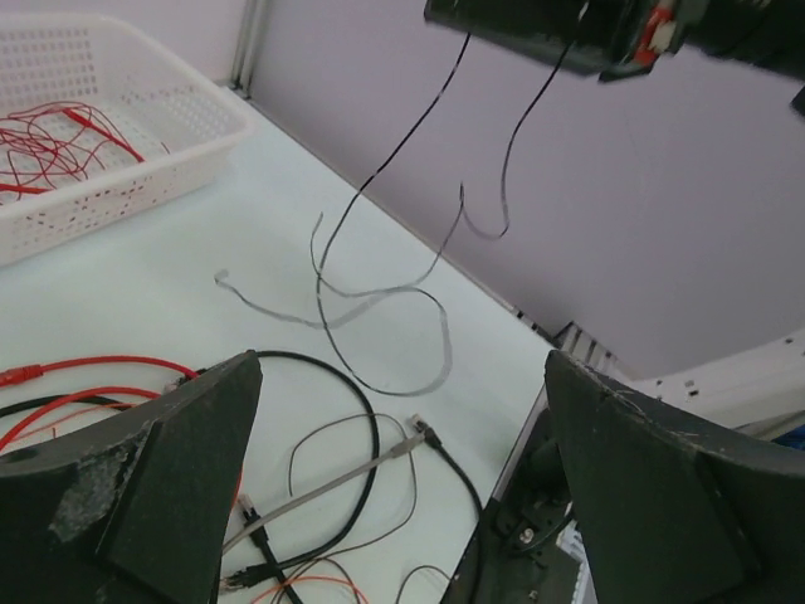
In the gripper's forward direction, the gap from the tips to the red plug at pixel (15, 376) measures 12.8 centimeters.
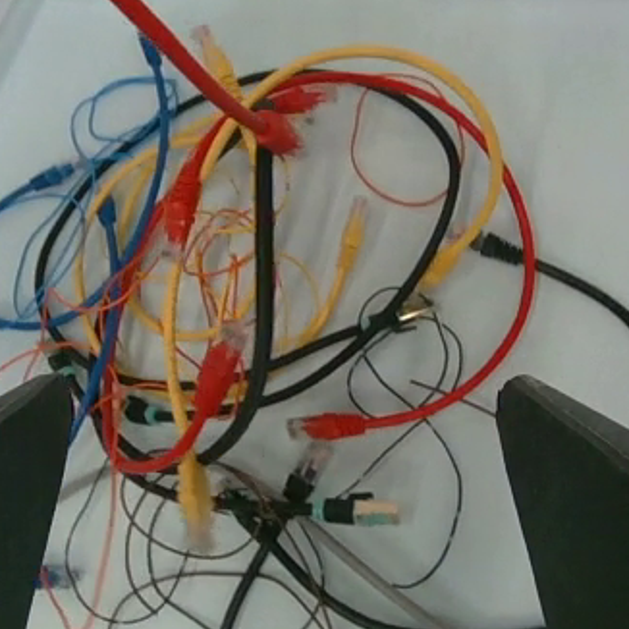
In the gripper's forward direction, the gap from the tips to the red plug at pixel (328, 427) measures 12.7 centimeters.
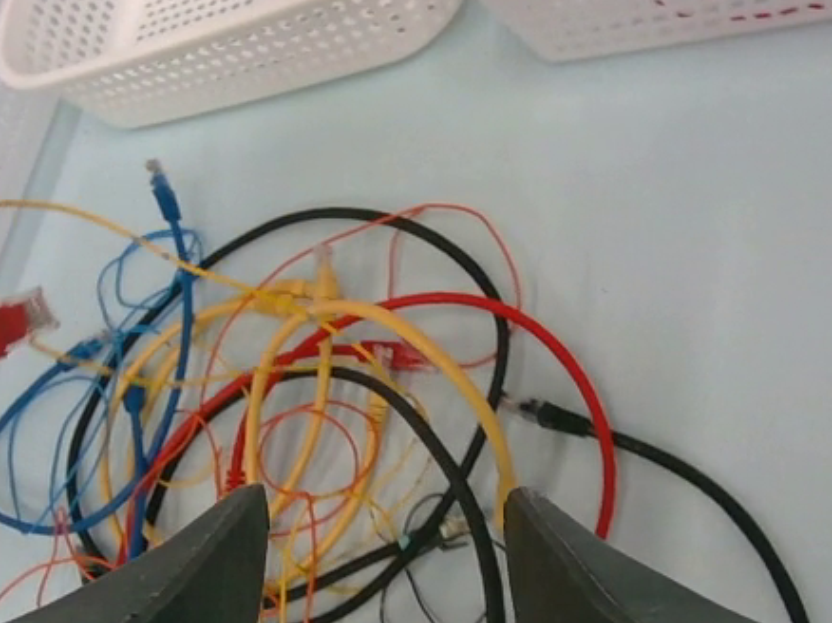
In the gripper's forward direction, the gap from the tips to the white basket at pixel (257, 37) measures 34.9 centimeters.
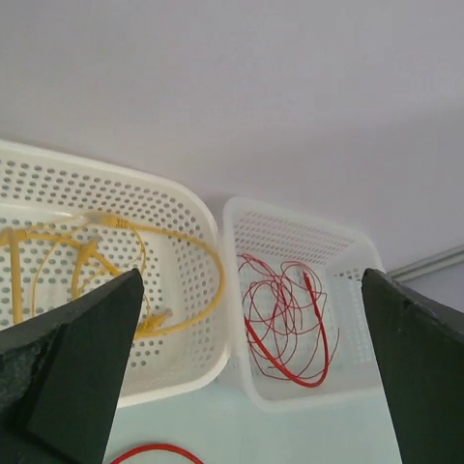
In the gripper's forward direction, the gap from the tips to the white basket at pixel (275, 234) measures 28.9 centimeters.
